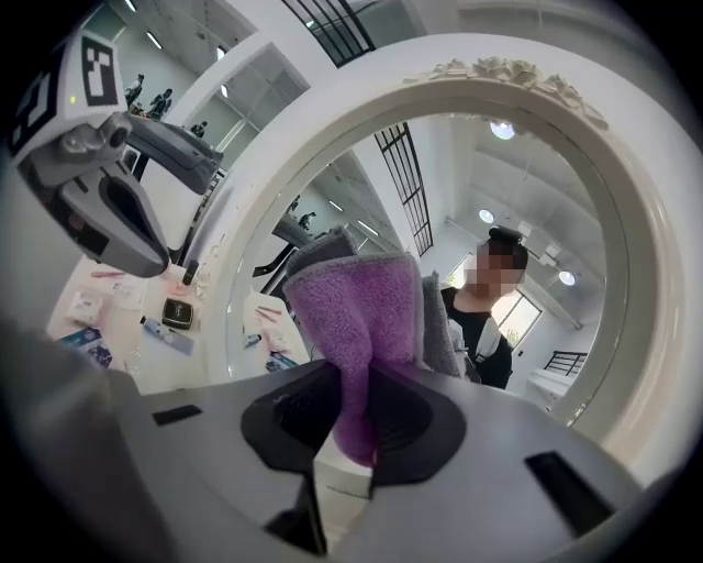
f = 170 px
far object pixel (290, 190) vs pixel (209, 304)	pixel (290, 190)
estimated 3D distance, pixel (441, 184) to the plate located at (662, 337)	not in frame
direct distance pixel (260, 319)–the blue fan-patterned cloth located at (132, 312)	blue fan-patterned cloth not found
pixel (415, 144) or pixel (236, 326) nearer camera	pixel (236, 326)
